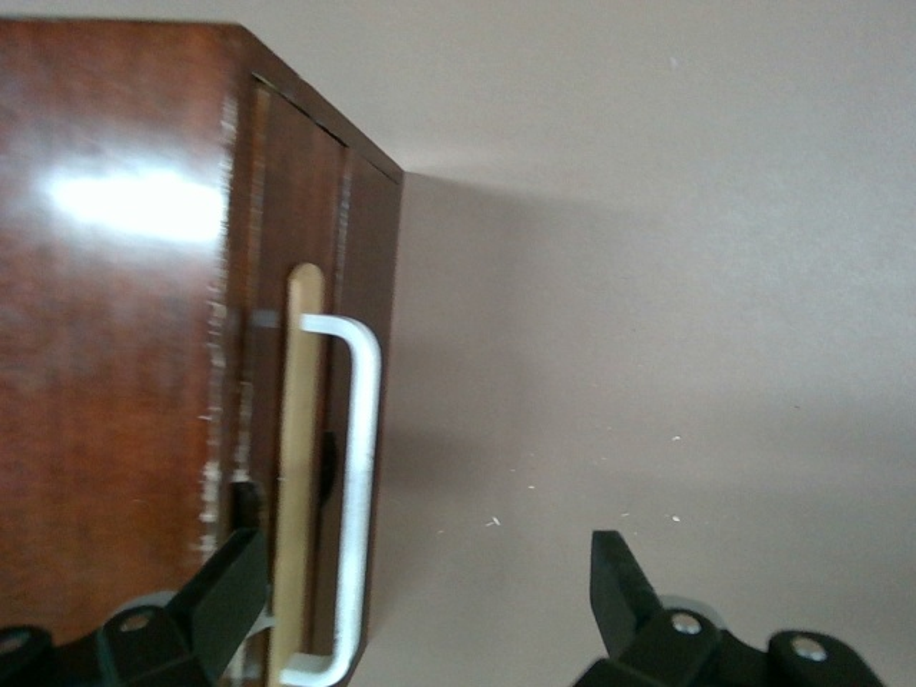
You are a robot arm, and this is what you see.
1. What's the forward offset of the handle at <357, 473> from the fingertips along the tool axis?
Around 65 millimetres to go.
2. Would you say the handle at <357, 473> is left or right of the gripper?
Should be left.
